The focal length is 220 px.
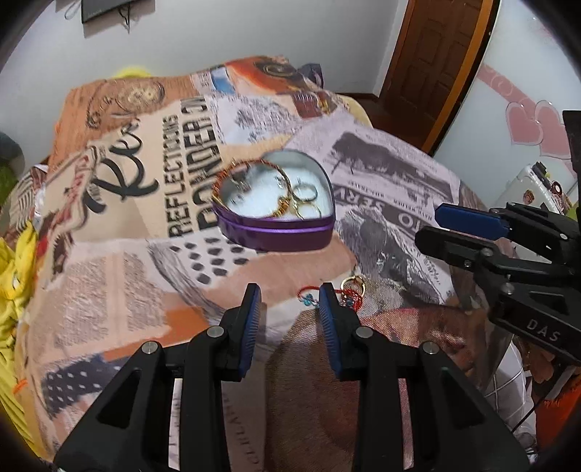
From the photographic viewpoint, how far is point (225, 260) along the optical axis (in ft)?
0.549

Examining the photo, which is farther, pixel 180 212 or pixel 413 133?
pixel 413 133

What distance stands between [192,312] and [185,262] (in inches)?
2.00

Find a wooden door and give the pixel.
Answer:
(435, 47)

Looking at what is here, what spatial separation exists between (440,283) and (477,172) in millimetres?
1118

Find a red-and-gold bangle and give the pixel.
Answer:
(251, 170)

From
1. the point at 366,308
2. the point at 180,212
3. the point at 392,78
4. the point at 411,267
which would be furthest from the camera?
the point at 392,78

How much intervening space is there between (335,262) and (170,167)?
0.681 feet

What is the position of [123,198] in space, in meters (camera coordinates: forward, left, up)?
(0.185, 0.177, 0.038)

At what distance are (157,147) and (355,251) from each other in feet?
0.867

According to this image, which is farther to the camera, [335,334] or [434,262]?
[434,262]

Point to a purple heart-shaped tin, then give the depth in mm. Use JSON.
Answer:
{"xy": [275, 236], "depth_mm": 163}

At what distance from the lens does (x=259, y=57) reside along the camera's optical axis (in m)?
0.578

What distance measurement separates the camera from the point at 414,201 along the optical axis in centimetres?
21.1

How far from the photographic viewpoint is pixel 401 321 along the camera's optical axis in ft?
0.470

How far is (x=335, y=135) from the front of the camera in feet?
0.928

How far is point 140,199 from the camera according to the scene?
0.627 ft

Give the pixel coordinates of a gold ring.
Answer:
[354,281]

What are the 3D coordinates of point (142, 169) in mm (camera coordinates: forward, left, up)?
(214, 176, 77)

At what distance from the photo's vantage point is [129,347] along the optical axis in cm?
9.3

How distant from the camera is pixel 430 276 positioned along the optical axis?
0.165m
